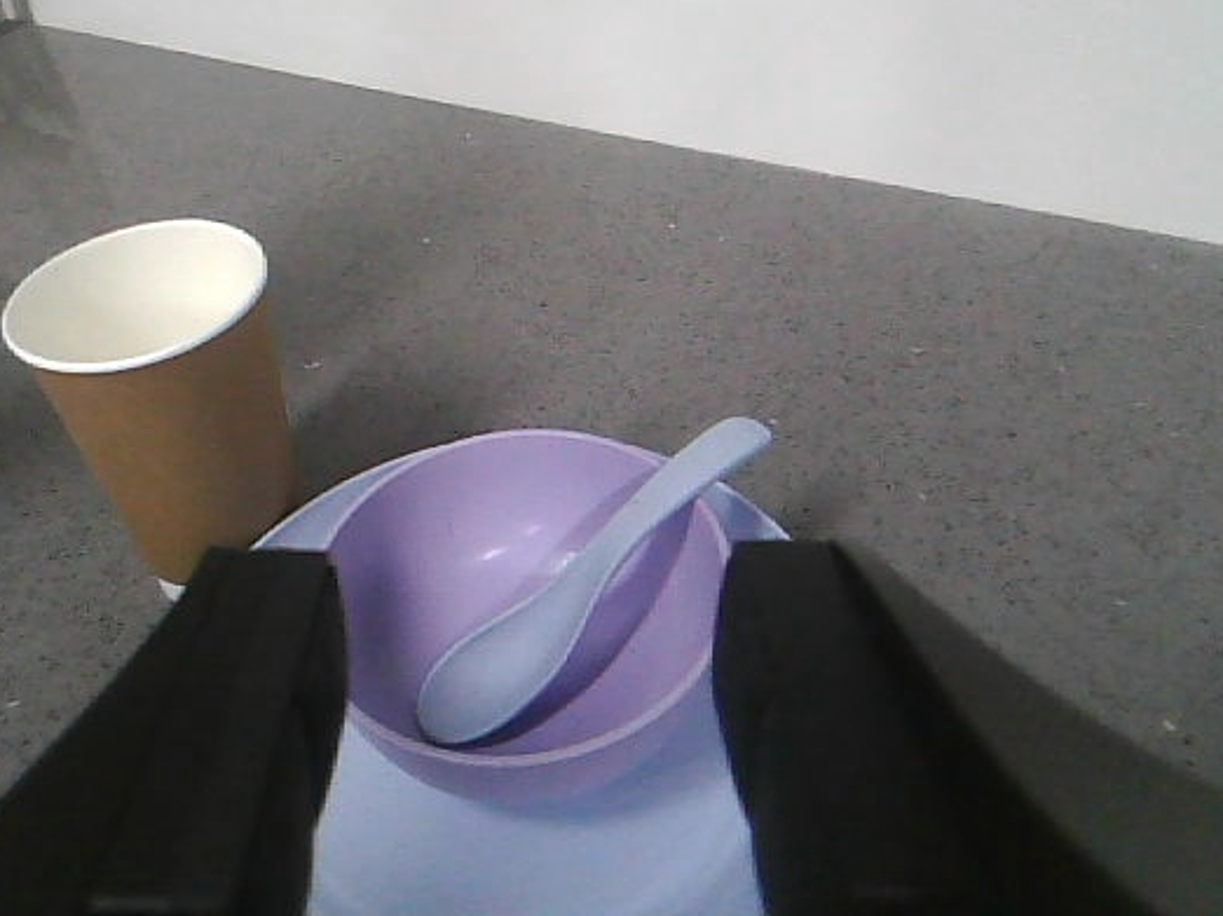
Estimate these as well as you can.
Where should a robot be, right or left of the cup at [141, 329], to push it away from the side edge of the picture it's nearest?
left

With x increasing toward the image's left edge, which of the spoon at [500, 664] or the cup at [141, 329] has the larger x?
the cup

